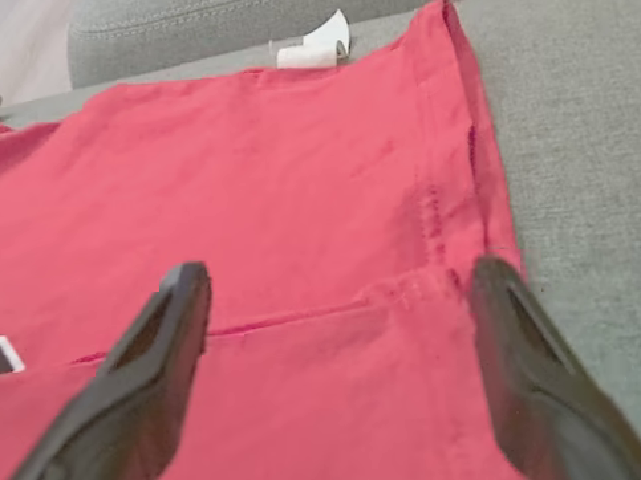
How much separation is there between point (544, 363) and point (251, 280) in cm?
12.2

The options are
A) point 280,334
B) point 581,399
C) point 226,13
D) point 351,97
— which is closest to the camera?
point 581,399

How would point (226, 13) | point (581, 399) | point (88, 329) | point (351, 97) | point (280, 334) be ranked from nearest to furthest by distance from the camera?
point (581, 399), point (280, 334), point (88, 329), point (351, 97), point (226, 13)

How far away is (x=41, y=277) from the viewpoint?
0.227m

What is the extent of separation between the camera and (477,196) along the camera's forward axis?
0.187 meters

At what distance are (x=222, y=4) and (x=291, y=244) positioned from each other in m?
0.305

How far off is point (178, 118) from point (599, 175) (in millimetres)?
162

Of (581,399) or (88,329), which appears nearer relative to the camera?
(581,399)

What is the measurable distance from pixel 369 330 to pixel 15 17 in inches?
61.96

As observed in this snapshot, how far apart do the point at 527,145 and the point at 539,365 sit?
0.440ft

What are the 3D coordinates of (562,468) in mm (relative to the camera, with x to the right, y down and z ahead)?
(27, 26, 74)

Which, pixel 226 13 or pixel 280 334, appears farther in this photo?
pixel 226 13

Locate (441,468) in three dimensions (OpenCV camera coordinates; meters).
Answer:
(0.027, 0.050, 0.145)

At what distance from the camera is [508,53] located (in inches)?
9.75

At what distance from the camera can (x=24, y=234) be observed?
0.248m

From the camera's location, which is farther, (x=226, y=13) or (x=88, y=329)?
(x=226, y=13)

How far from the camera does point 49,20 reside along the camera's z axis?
4.617 ft

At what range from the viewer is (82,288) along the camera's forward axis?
0.217 m

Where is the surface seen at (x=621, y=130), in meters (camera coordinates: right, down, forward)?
(0.093, -0.034, 0.199)

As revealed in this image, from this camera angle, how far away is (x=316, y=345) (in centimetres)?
17.4

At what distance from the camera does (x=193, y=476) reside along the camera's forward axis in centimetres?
16.1

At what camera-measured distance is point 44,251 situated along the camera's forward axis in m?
0.237

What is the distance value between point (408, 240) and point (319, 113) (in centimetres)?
8.4
